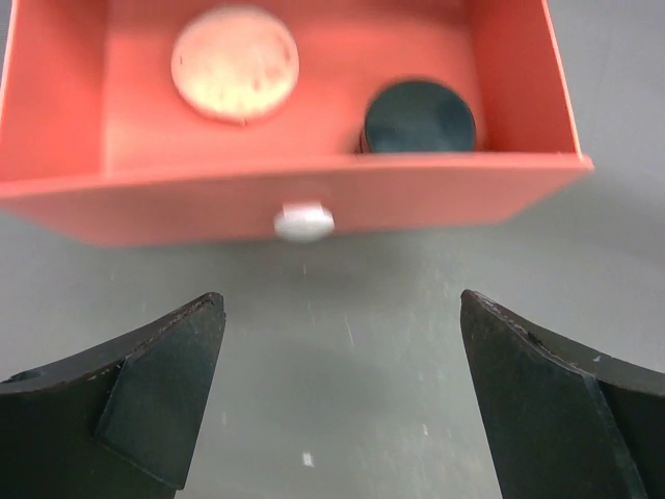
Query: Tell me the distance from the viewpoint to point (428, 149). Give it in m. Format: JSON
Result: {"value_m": 0.157}
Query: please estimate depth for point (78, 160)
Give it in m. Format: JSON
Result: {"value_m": 0.161}
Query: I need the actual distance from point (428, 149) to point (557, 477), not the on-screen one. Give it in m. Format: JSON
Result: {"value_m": 0.115}
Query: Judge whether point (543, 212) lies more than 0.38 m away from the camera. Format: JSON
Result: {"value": false}
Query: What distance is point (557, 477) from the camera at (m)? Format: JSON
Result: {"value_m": 0.082}
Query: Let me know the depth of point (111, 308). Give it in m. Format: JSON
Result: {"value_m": 0.238}
